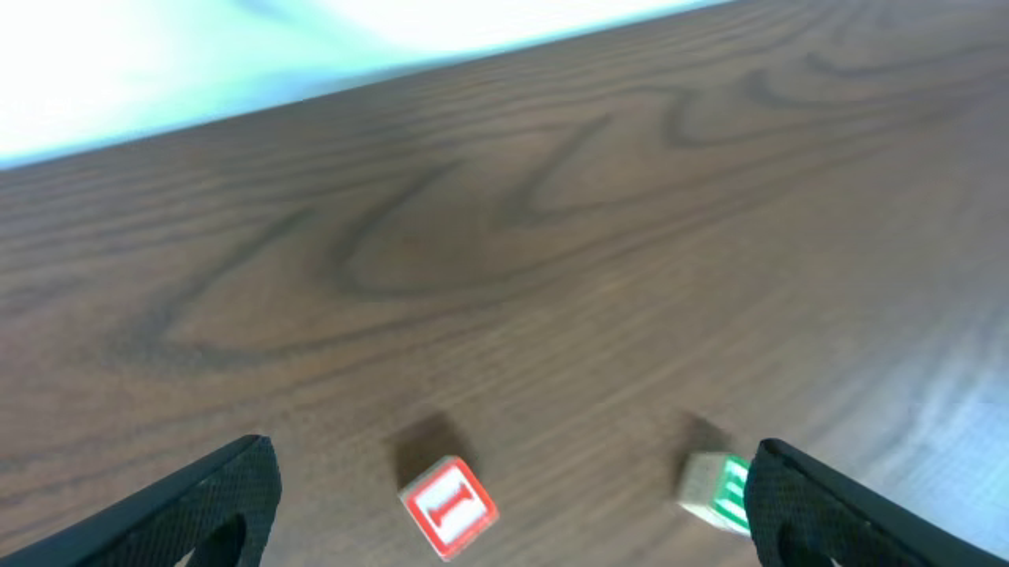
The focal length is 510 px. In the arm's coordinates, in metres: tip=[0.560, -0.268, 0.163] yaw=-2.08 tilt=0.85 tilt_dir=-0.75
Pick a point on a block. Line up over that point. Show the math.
Block: pixel (446, 501)
Spot straight below the gripper: (415, 470)
Error right in the image: about 0.012 m
Error up in the image: about -0.013 m
Image right, in the arm's axes = (cos(yaw), sin(yaw)) = (cos(-2.08), sin(-2.08)) = (-0.487, -0.873)
Image up, in the arm's axes = (-sin(yaw), cos(yaw)) = (0.873, -0.487)
Move = error right * image right + error up * image up = 0.012 * (-0.487, -0.873) + (-0.013) * (0.873, -0.487) = (-0.017, -0.004) m
Target = tip + move = (0.560, -0.268) + (-0.017, -0.004) = (0.543, -0.272) m
Distance to move = sqrt((-0.017)^2 + (-0.004)^2) = 0.017 m
Already lined up (within 0.02 m)? 0.017 < 0.02, so yes
